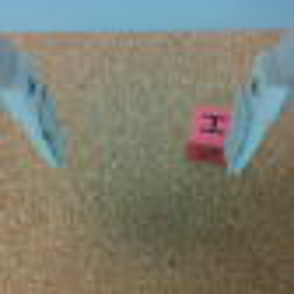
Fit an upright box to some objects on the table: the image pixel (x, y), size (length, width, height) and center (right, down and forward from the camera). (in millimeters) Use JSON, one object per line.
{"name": "red letter cube", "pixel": [208, 131], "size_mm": [37, 30, 34], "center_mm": [50, -9, 303]}

